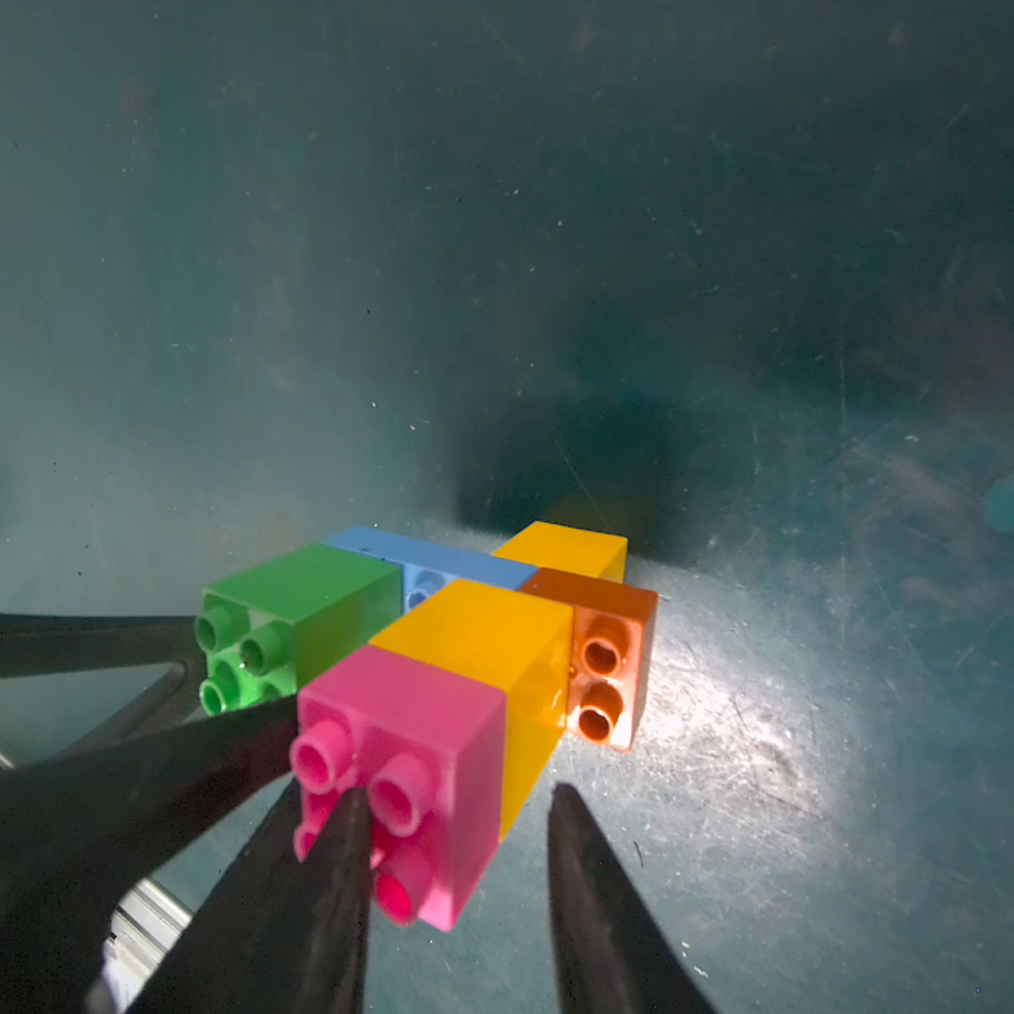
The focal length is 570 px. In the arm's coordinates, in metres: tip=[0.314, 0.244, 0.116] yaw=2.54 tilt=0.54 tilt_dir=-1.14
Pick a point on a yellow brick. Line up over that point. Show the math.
Yellow brick: pixel (548, 544)
Going straight down, the gripper lands at: (444, 825)
Offset right in the image ≈ -0.009 m (as if seen from straight overhead; perspective puts the point's pixel right of the landing spot)
Offset up in the image ≈ 0.025 m
Image right, in the arm's axes = (cos(yaw), sin(yaw)) = (cos(2.54), sin(2.54)) = (-0.824, 0.566)
Image up, in the arm's axes = (-sin(yaw), cos(yaw)) = (-0.566, -0.824)
Move = offset right × image right + offset up × image up = -0.009 × (-0.824, 0.566) + 0.025 × (-0.566, -0.824) = (-0.007, -0.026) m
Goal = tip + move = (0.314, 0.244) + (-0.007, -0.026) = (0.307, 0.218) m
Distance to move = √((-0.007)² + (-0.026)²) = 0.027 m
Lined up before the move (within 0.02 m)? 0.027 ≥ 0.02, so no
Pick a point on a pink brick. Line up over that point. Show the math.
Pink brick: pixel (401, 735)
Going straight down, the gripper lands at: (444, 825)
Offset right in the image ≈ -0.003 m
Offset up in the image ≈ 0.020 m
Image right, in the arm's axes = (cos(yaw), sin(yaw)) = (cos(2.54), sin(2.54)) = (-0.824, 0.566)
Image up, in the arm's axes = (-sin(yaw), cos(yaw)) = (-0.566, -0.824)
Move = offset right × image right + offset up × image up = -0.003 × (-0.824, 0.566) + 0.020 × (-0.566, -0.824) = (-0.009, -0.018) m
Goal = tip + move = (0.314, 0.244) + (-0.009, -0.018) = (0.305, 0.226) m
Distance to move = √((-0.009)² + (-0.018)²) = 0.02012 m
Lined up before the move (within 0.02 m)? 0.02012 ≥ 0.02, so no
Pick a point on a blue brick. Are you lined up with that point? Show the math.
Blue brick: pixel (429, 562)
Going straight down, the gripper lands at: (444, 825)
Offset right in the image ≈ -0.033 m
Offset up in the image ≈ 0.023 m
Image right, in the arm's axes = (cos(yaw), sin(yaw)) = (cos(2.54), sin(2.54)) = (-0.824, 0.566)
Image up, in the arm's axes = (-sin(yaw), cos(yaw)) = (-0.566, -0.824)
Move = offset right × image right + offset up × image up = -0.033 × (-0.824, 0.566) + 0.023 × (-0.566, -0.824) = (0.014, -0.038) m
Goal = tip + move = (0.314, 0.244) + (0.014, -0.038) = (0.328, 0.206) m
Distance to move = √(0.014² + (-0.038)²) = 0.040 m
Lined up (within 0.02 m)? 0.040 ≥ 0.02, so no
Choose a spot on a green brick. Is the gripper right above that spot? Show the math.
Green brick: pixel (289, 615)
Going straight down, the gripper lands at: (444, 825)
Offset right in the image ≈ -0.047 m
Offset up in the image ≈ 0.021 m
Image right, in the arm's axes = (cos(yaw), sin(yaw)) = (cos(2.54), sin(2.54)) = (-0.824, 0.566)
Image up, in the arm's axes = (-sin(yaw), cos(yaw)) = (-0.566, -0.824)
Move = offset right × image right + offset up × image up = -0.047 × (-0.824, 0.566) + 0.021 × (-0.566, -0.824) = (0.027, -0.044) m
Goal = tip + move = (0.314, 0.244) + (0.027, -0.044) = (0.341, 0.200) m
Distance to move = √(0.027² + (-0.044)²) = 0.052 m
Lined up (within 0.02 m)? 0.052 ≥ 0.02, so no
